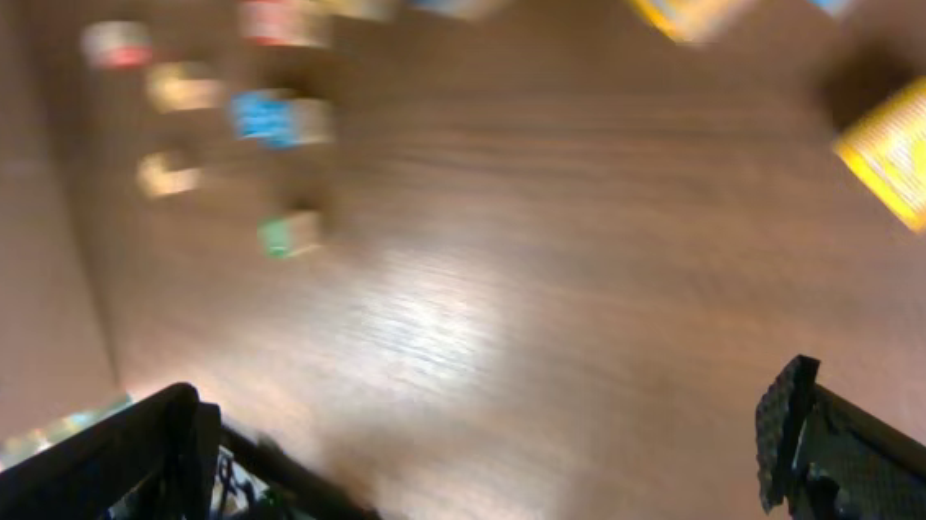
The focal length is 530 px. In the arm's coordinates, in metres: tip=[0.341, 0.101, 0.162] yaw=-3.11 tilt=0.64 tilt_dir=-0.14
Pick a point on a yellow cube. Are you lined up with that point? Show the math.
Yellow cube: pixel (915, 146)
Spot straight below the gripper: (706, 199)
Gap right in the picture ≈ 0.062 m
Gap up in the picture ≈ 0.036 m
Picture right, in the arm's axes = (cos(yaw), sin(yaw)) = (cos(-3.11), sin(-3.11)) = (-1.000, -0.032)
Picture up, in the arm's axes = (-sin(yaw), cos(yaw)) = (0.032, -1.000)
Move = gap right × picture right + gap up × picture up = 0.062 × (-1.000, -0.032) + 0.036 × (0.032, -1.000) = (-0.061, -0.038) m
Goal = tip + move = (0.341, 0.101) + (-0.061, -0.038) = (0.280, 0.063) m
Distance to move = √((-0.061)² + (-0.038)²) = 0.072 m
Lined up (within 0.02 m)? 0.072 ≥ 0.02, so no
